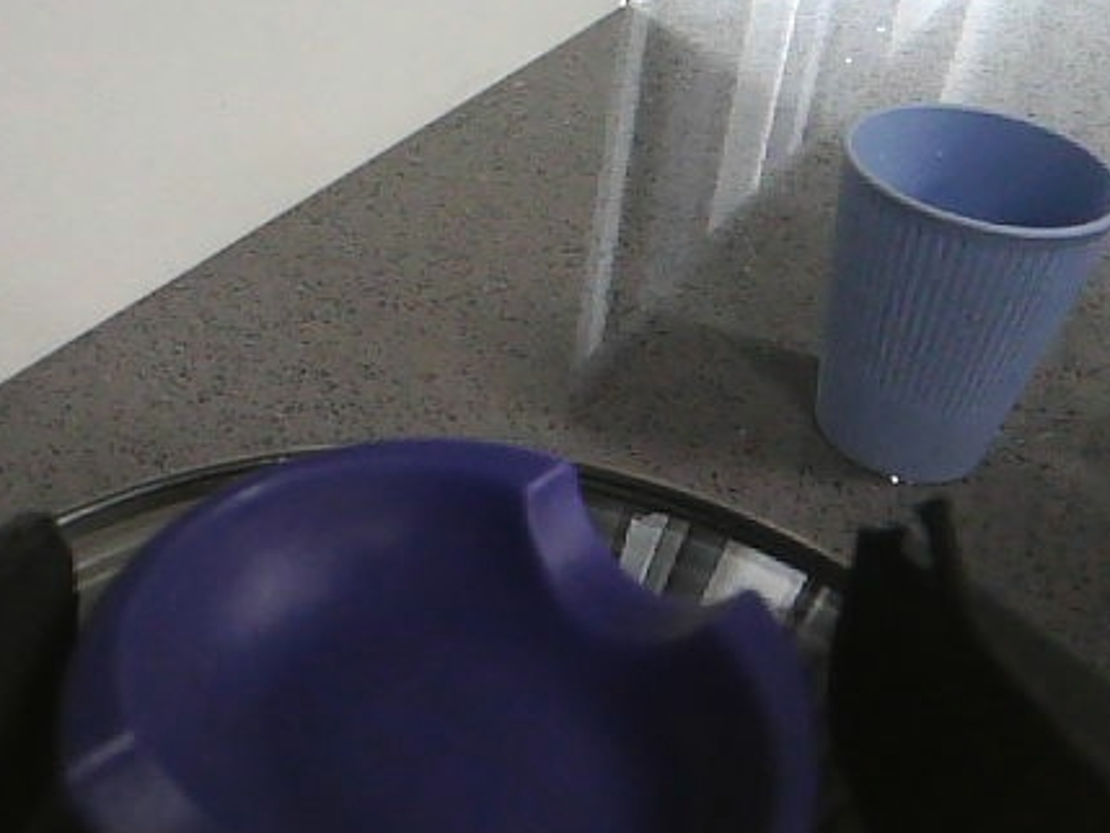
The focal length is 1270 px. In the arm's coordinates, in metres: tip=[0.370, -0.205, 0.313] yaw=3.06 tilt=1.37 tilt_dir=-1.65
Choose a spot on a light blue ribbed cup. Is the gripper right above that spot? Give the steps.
Light blue ribbed cup: at (979, 177)
Going straight down, the gripper lands at: (459, 664)
Error right in the picture ≈ 0.173 m
Error up in the picture ≈ 0.284 m
Picture right, in the arm's axes = (cos(yaw), sin(yaw)) = (cos(3.06), sin(3.06)) = (-0.997, 0.082)
Picture up, in the arm's axes = (-sin(yaw), cos(yaw)) = (-0.082, -0.997)
Move = error right × picture right + error up × picture up = 0.173 × (-0.997, 0.082) + 0.284 × (-0.082, -0.997) = (-0.196, -0.269) m
Target = tip + move = (0.370, -0.205) + (-0.196, -0.269) = (0.174, -0.474) m
Length of the move = √((-0.196)² + (-0.269)²) = 0.333 m
Lined up (within 0.02 m)? 0.333 ≥ 0.02, so no
